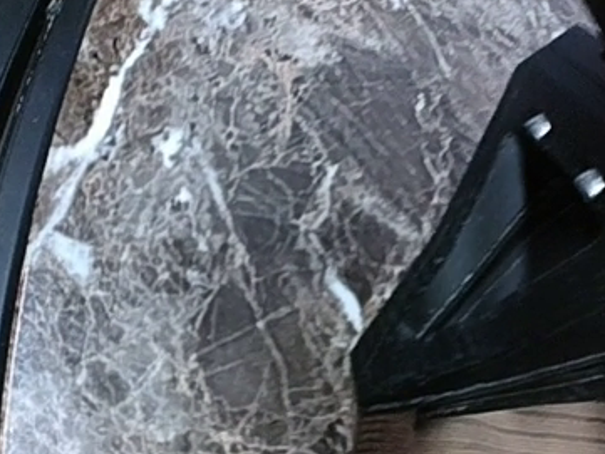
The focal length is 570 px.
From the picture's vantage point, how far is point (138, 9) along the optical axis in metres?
0.18

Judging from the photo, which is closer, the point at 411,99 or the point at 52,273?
the point at 52,273

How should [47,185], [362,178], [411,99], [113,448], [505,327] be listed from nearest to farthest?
[505,327] < [113,448] < [47,185] < [362,178] < [411,99]

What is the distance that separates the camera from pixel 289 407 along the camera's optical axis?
0.13 metres

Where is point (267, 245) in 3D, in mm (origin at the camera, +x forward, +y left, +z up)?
(146, 9, -5)

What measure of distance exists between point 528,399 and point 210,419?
0.07m

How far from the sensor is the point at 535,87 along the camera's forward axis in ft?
0.34

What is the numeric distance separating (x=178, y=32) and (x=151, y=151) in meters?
0.05

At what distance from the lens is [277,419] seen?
0.12 meters

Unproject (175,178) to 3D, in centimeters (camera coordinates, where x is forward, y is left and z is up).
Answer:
(14.8, 3.3, 1.3)

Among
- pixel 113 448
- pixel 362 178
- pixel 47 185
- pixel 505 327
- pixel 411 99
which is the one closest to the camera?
pixel 505 327

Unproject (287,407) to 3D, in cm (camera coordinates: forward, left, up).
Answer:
(12.6, 0.4, -4.1)

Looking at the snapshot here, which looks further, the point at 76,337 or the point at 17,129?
the point at 17,129

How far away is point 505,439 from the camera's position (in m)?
0.13

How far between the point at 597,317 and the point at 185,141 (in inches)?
4.53

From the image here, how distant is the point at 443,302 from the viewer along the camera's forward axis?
10.8 cm

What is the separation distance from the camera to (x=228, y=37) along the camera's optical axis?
0.590 feet

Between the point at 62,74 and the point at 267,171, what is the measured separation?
0.222 feet

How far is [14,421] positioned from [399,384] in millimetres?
81

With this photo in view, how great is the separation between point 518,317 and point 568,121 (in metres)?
0.04

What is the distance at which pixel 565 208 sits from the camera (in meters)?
0.10

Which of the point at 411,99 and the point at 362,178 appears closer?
the point at 362,178

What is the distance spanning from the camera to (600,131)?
8.4cm
